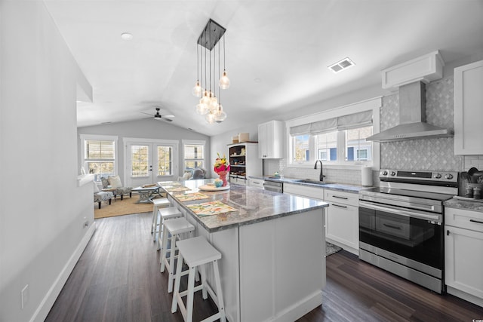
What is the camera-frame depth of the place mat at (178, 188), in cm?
278.5
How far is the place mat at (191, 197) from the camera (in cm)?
220.7
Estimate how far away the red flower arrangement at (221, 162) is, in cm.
274.2
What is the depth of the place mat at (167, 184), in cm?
331.4
